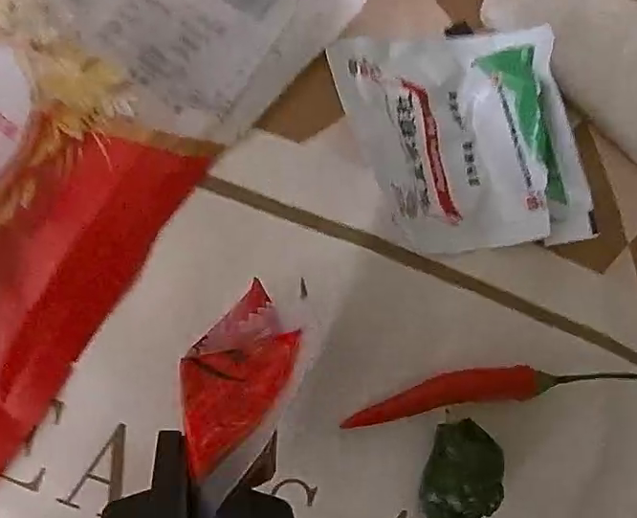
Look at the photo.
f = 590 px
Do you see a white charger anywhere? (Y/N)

N.

Is the small red sachet less than 8.8 centimetres away from where the picture was taken? (Y/N)

N.

Distance between the spot at 267,277 and the spot at 38,58 please
[cm] Answer in a sentence.

Measured in 3D, the distance from the spot at 267,277 to the spot at 38,58 is 10.1 centimetres.

